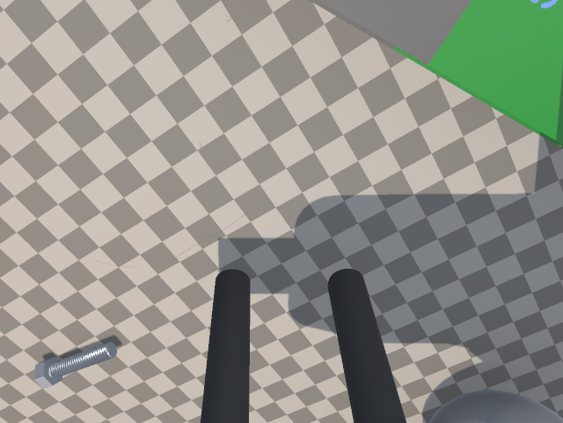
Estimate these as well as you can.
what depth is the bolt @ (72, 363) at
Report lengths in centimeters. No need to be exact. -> The camera is 15 centimeters from the bolt @ (72, 363).
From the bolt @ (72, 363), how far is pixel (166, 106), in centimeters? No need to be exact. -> That's roughly 10 centimeters.
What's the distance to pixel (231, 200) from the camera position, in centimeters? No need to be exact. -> Depth: 13 centimeters.
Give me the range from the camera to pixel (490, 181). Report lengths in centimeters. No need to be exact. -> 13 centimeters, roughly.
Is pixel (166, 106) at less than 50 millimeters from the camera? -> No
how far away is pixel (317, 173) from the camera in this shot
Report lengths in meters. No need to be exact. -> The camera is 0.13 meters from pixel (317, 173).
